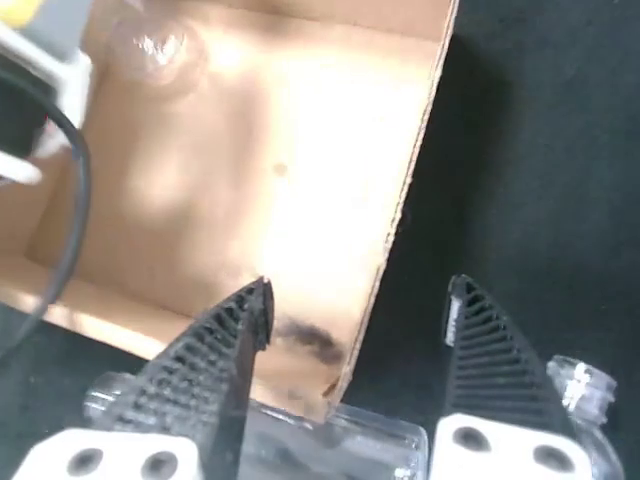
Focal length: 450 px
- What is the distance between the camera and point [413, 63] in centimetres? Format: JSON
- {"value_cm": 19.3}
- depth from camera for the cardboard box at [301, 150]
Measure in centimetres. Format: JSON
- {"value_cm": 19.6}
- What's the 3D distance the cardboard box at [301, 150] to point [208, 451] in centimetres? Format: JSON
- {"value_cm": 14.1}
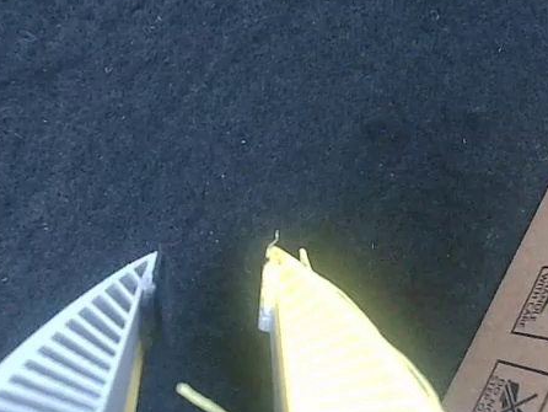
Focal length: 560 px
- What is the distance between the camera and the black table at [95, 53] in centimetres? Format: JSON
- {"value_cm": 15.9}
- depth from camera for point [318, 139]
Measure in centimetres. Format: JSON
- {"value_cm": 17.4}
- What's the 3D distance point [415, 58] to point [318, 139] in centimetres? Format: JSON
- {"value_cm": 4.4}
